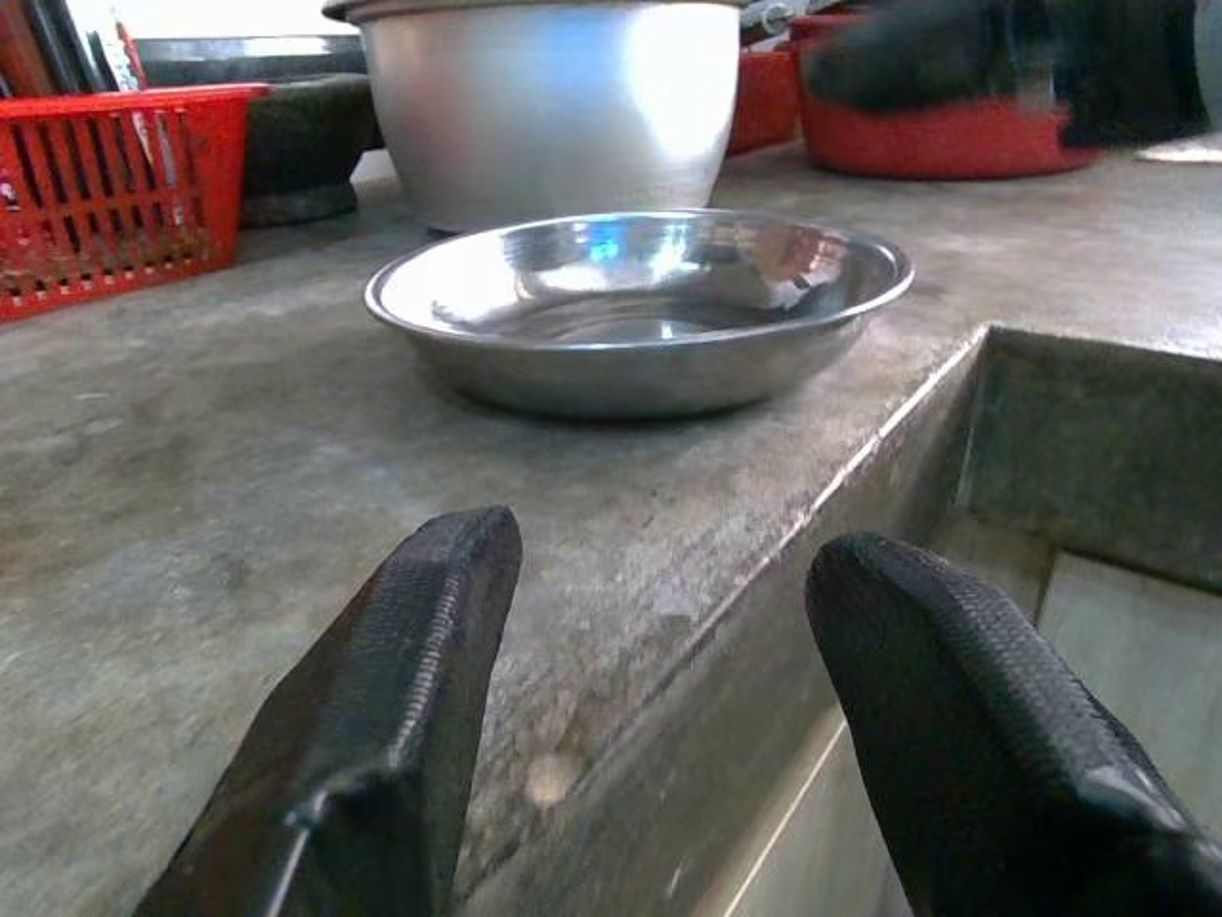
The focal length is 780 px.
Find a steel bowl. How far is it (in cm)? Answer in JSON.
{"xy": [680, 310], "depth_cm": 28.5}
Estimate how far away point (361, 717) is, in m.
0.061
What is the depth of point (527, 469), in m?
0.191
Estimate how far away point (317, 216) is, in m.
0.523
